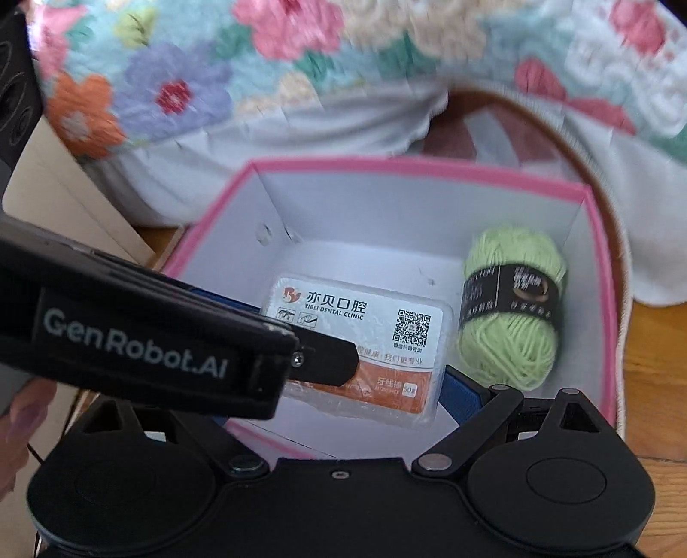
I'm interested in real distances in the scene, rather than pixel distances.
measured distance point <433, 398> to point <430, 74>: 25 cm
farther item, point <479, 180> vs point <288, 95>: Point <288, 95>
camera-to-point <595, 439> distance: 5 cm
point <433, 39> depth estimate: 17 cm
